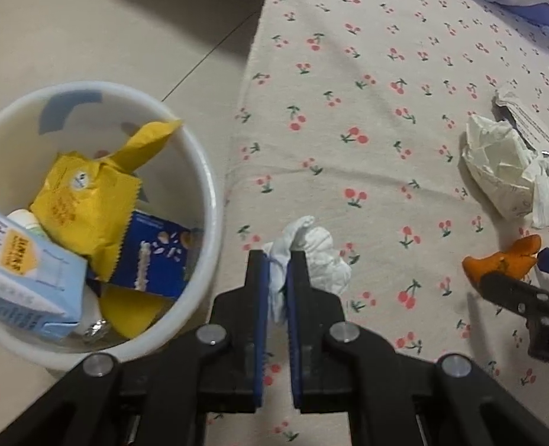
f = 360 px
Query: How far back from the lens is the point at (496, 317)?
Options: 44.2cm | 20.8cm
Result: 20.8cm
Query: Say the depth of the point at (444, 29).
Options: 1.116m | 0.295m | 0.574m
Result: 0.295m
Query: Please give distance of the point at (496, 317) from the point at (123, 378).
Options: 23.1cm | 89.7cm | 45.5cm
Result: 23.1cm
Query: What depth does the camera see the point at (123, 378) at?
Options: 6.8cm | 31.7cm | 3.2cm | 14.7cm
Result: 6.8cm
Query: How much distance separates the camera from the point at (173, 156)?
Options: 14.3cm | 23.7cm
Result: 23.7cm
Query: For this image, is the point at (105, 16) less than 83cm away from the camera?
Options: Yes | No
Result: Yes
